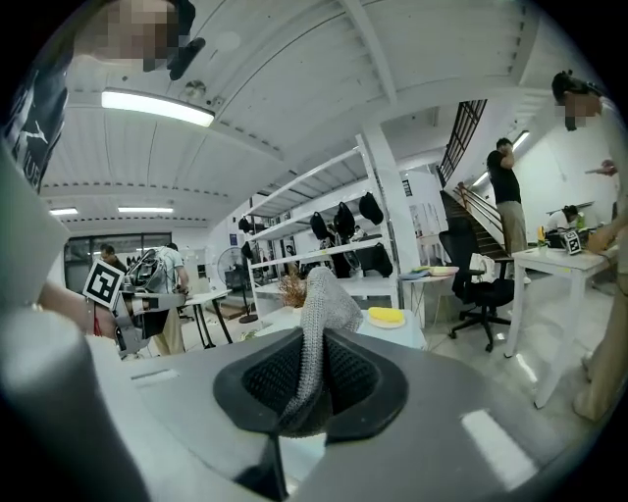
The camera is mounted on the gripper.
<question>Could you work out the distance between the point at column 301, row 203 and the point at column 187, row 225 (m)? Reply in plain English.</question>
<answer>A straight line from the point at column 301, row 203 to the point at column 187, row 225 would be 3.975m long.</answer>
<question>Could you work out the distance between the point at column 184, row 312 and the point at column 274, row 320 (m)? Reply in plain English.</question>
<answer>A straight line from the point at column 184, row 312 to the point at column 274, row 320 would be 2.962m long.</answer>
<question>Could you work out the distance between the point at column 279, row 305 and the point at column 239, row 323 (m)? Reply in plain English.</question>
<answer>A straight line from the point at column 279, row 305 to the point at column 239, row 323 would be 0.829m long.</answer>
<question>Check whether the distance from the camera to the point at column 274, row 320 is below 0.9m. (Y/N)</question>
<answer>N</answer>
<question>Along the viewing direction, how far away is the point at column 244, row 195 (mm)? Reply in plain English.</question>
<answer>The point at column 244, row 195 has a depth from the camera of 3037mm.</answer>
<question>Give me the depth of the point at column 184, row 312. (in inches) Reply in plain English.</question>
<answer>In this image, the depth of the point at column 184, row 312 is roughly 117.1in.</answer>
